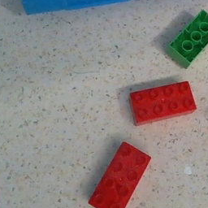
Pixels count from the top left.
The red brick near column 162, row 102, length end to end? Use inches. Around 2.6 inches.
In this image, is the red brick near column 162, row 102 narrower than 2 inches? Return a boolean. True
